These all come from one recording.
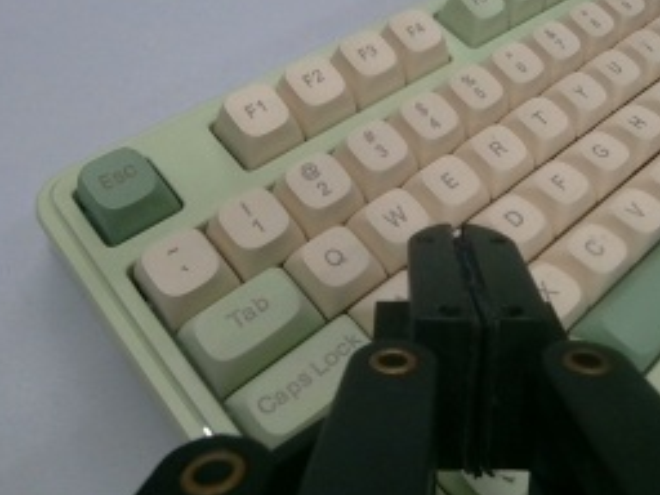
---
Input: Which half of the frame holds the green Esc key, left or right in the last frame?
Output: left
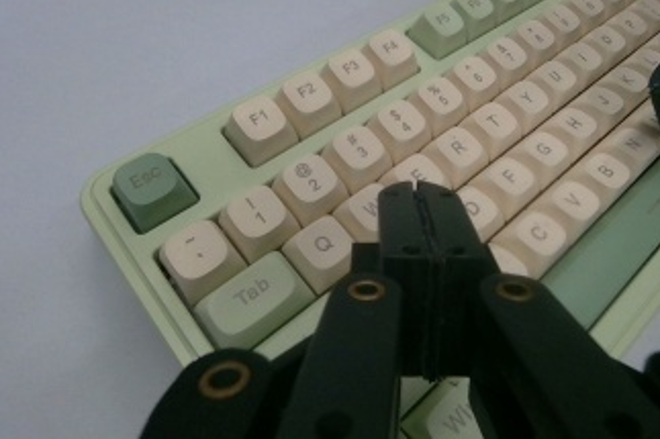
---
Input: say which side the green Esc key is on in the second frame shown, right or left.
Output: left
